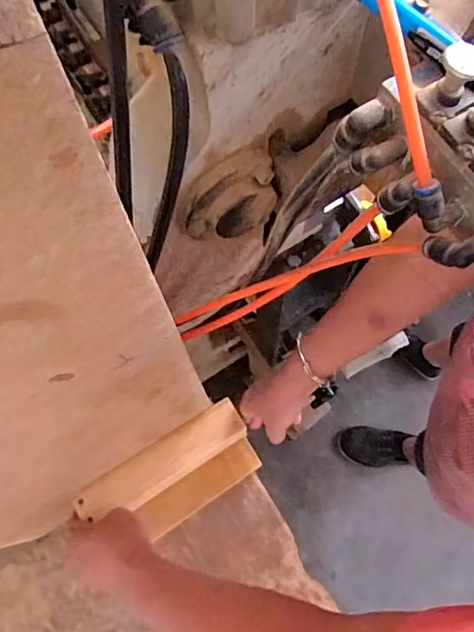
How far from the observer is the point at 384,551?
1.127 meters

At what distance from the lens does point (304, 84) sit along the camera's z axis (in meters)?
0.276

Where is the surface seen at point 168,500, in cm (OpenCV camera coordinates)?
(-6.6, 21.0, 61.9)

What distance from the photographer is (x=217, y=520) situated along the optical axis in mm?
663

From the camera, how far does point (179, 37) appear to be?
0.719ft

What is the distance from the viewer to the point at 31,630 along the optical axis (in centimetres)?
64.2

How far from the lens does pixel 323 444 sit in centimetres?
125.1

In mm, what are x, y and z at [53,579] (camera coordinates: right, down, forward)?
(-198, 302, 654)

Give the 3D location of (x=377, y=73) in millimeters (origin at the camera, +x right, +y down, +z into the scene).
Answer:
(96, -163, 300)

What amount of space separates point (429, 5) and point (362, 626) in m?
0.374

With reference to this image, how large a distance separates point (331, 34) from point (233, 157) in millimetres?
90

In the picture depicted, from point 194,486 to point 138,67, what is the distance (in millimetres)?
468

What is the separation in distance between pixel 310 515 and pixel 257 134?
42.62 inches

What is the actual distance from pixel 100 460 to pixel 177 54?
0.421 metres

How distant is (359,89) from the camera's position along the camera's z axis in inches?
12.10

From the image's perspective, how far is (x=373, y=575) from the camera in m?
1.117

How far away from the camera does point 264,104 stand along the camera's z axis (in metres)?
0.273
